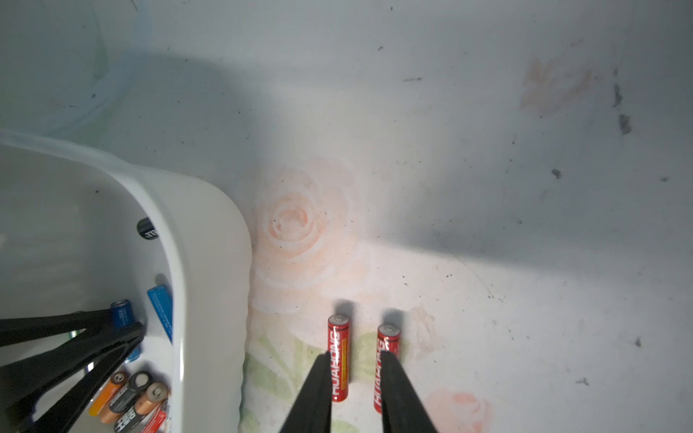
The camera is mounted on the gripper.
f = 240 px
1. Need depth of point (413,403) from the camera. Measure in millimetres.
67
2. the depth at point (387,39)? Measure in millimetres.
127
3. Please tell me the depth of point (549,121) as seen from the camera. Measure in millimetres.
118
